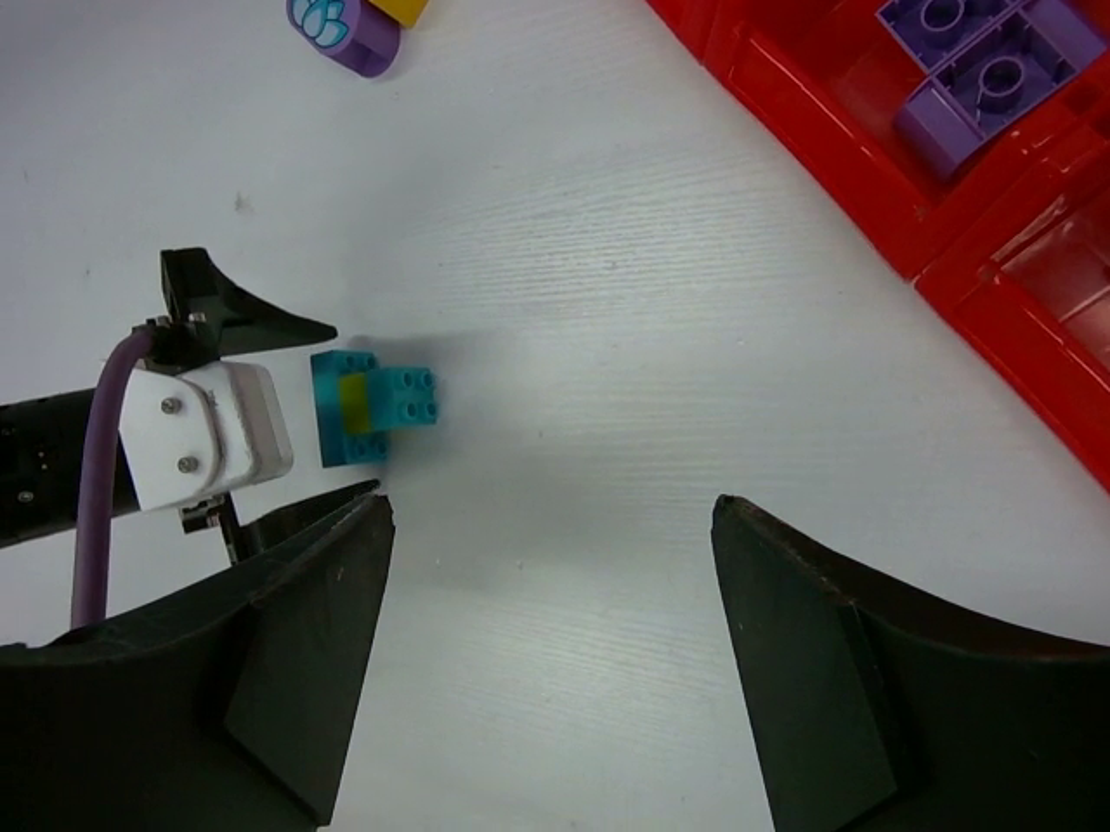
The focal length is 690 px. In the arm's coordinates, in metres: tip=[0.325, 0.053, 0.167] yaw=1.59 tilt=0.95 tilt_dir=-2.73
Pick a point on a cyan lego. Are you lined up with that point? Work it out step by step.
Cyan lego: at (368, 399)
Going straight down, the gripper lands at: (737, 460)
Error right in the picture: about -0.184 m
Error up in the picture: about 0.029 m
Picture right, in the arm's axes = (cos(yaw), sin(yaw)) = (cos(1.59), sin(1.59)) = (-0.019, 1.000)
Picture up, in the arm's axes = (-sin(yaw), cos(yaw)) = (-1.000, -0.019)
Move = error right * picture right + error up * picture up = -0.184 * (-0.019, 1.000) + 0.029 * (-1.000, -0.019) = (-0.026, -0.185) m
New position = tip + move = (0.325, 0.053) + (-0.026, -0.185) = (0.299, -0.132) m
Distance to move = sqrt((-0.026)^2 + (-0.185)^2) = 0.187 m
Lined up (within 0.02 m)? 0.187 >= 0.02, so no
